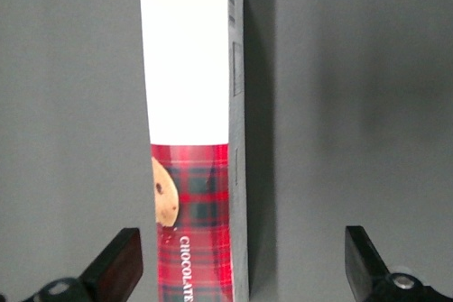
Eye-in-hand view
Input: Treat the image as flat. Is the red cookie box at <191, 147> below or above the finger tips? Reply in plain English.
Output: In the image, the red cookie box at <191, 147> is above the finger tips.
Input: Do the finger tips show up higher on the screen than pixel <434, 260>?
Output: Yes.
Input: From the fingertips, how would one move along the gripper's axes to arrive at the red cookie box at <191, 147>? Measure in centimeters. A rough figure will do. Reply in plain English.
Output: 2 centimetres left, 4 centimetres up and 1 centimetre forward to reach the red cookie box at <191, 147>.
